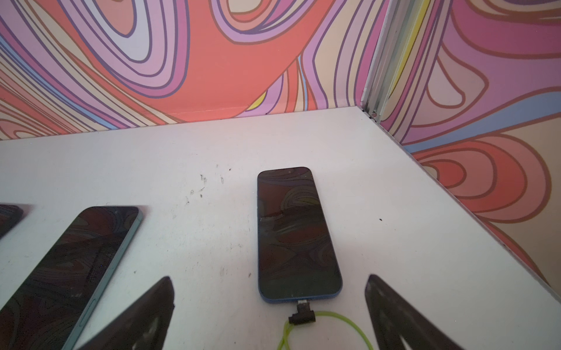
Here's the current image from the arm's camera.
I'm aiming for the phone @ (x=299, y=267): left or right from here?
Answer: right
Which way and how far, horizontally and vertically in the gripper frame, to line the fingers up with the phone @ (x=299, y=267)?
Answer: right 0.024 m, down 0.059 m
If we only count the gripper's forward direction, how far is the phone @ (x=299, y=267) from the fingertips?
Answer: about 0.059 m
